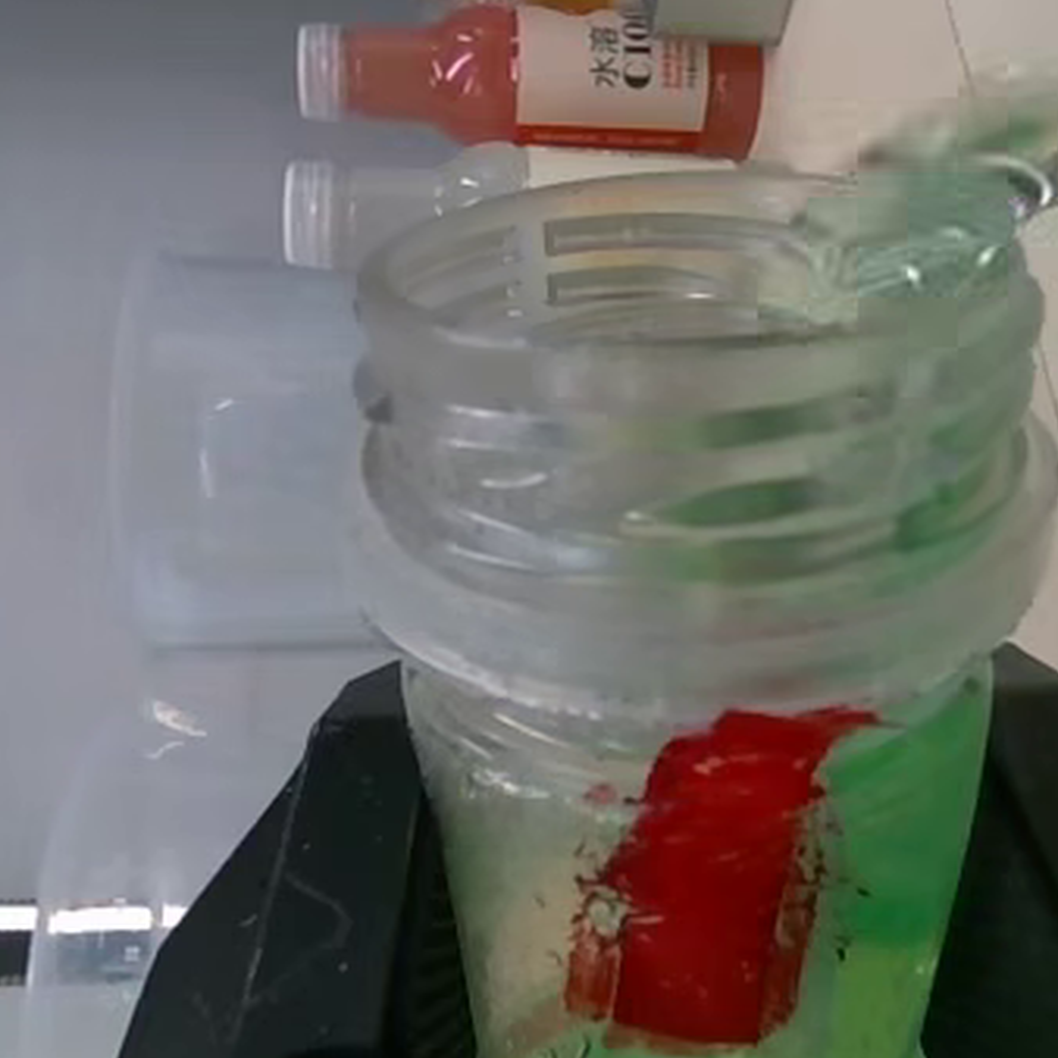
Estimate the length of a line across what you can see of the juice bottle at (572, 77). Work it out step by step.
True size ~ 19.3 cm
Edge pixels: (298, 61), (760, 89)
Size in the image = sqrt((760 - 298)**2 + (89 - 61)**2) = 463 px
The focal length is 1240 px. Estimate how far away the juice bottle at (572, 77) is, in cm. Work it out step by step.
Depth = focal length * true size / size in the image = 1240 * 19.3 / 463 = 51.7 cm
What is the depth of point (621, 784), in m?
0.060
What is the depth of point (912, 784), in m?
0.063
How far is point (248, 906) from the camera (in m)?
0.063
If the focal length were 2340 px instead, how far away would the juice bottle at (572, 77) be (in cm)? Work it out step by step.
Depth = focal length * true size / size in the image = 2340 * 19.3 / 463 = 97.5 cm
